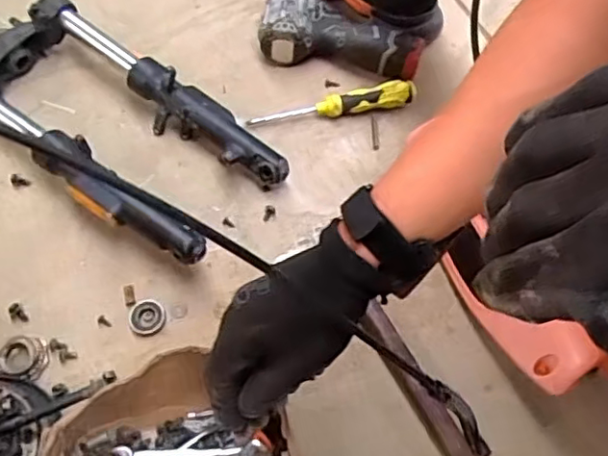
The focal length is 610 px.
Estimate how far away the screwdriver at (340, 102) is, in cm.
72.6
